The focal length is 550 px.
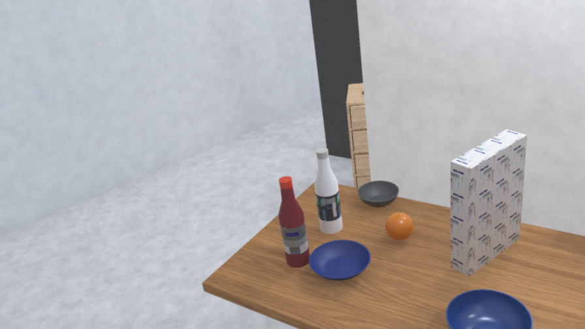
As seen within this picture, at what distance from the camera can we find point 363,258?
4.272 ft

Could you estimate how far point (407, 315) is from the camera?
3.751 ft

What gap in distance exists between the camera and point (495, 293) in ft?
3.617

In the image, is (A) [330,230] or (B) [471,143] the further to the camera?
(B) [471,143]

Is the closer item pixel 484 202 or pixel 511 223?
pixel 484 202

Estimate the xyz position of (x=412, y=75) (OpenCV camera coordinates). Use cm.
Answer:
(38.5, -28.5, 175.3)

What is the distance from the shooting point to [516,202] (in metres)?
1.250

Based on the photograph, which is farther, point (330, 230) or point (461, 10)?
point (461, 10)

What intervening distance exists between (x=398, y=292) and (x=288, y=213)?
0.986ft

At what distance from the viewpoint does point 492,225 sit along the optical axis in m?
1.215

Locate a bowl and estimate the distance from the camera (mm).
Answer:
(339, 260), 1329 mm

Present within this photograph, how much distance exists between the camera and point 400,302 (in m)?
1.179

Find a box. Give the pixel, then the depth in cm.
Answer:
[486,200], 116.7 cm

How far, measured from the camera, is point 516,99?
1.601m

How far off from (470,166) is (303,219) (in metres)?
0.401

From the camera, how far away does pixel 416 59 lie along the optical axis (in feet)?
5.643

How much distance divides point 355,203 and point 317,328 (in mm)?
480

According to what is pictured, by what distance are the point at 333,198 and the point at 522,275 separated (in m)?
0.469

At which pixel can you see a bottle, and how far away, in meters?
[292,226], 1.275 meters

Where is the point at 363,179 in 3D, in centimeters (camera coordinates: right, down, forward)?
(32.5, 6.7, 251.4)
